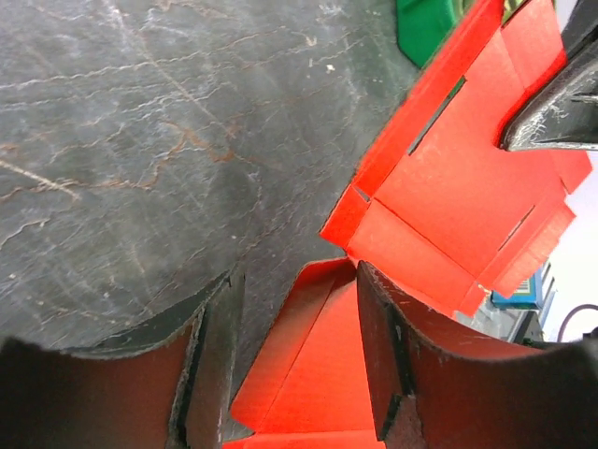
* **the spot at (103, 332) z-depth:** 145 millimetres
* **the spot at (52, 302) z-depth:** 135 millimetres
* **the spot at (73, 233) z-depth:** 143 millimetres
* **the spot at (344, 333) z-depth:** 159 millimetres
